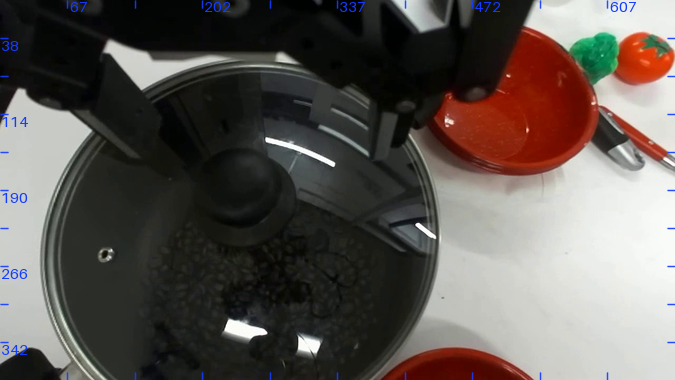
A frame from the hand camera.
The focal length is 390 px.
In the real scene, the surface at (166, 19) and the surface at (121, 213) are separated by 22 centimeters, point to point.
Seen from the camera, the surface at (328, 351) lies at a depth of 28 centimeters.
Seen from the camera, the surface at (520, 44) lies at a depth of 39 centimeters.
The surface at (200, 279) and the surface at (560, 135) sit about 35 centimeters from each other.
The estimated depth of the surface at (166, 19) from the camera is 9 centimeters.
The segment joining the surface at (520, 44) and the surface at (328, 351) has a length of 34 centimeters.
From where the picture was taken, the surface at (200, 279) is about 29 centimeters away.
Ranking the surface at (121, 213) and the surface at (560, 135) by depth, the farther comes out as the surface at (560, 135).
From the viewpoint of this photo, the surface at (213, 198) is 21 centimeters away.
